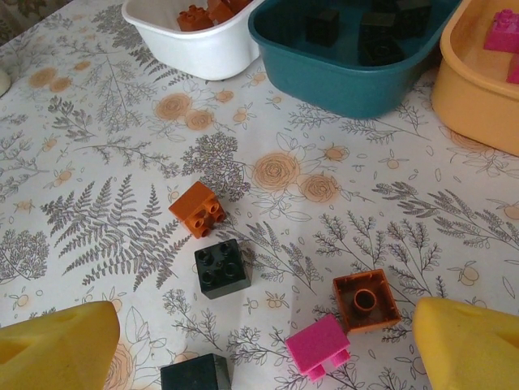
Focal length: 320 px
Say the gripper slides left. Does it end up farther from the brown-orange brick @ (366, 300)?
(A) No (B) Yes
B
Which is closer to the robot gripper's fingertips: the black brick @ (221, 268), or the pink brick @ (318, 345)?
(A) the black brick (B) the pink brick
B
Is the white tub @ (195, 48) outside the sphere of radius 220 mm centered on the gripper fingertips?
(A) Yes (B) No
A
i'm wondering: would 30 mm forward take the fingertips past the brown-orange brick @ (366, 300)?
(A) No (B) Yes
A
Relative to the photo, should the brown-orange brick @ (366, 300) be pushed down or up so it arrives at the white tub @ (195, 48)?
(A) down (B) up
B
